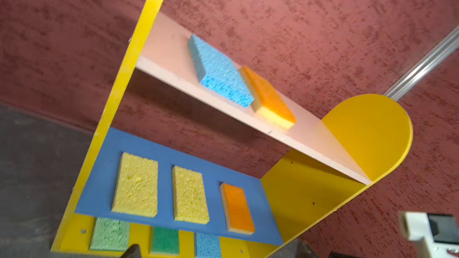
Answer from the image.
Q1. If the photo were cut vertically halfway between the green sponge at x=110, y=230 and the blue sponge at x=219, y=76, would the blue sponge at x=219, y=76 be on the right or left piece?
A1. right

Q2. From the camera's view, if the gripper moved a little rightward, would the space between it and the yellow sponge at x=269, y=106 get larger or smaller?
A2. smaller

Q3. If this photo were flipped upside down, would the orange-faced sponge at x=238, y=217 appear above the blue sponge at x=219, y=76?
A3. yes

Q4. To pan the camera from the blue sponge at x=219, y=76 toward the green sponge at x=110, y=230, which way should it not turn, left or right?
A4. right

Q5. With a dark bar growing down from the image's top, would the blue sponge at x=219, y=76 stay uncovered longer than the green sponge at x=110, y=230?
A5. no

